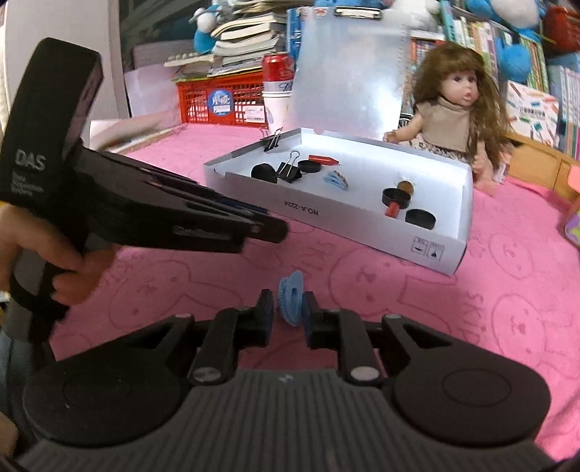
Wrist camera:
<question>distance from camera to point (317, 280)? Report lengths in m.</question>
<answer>0.201 m</answer>
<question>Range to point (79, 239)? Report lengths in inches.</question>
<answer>4.5 in</answer>
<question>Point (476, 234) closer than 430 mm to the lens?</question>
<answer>yes</answer>
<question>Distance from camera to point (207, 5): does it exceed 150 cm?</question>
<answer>no</answer>
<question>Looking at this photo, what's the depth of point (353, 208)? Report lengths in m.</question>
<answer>0.221 m</answer>
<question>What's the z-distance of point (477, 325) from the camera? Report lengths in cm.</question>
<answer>15.3 cm</answer>
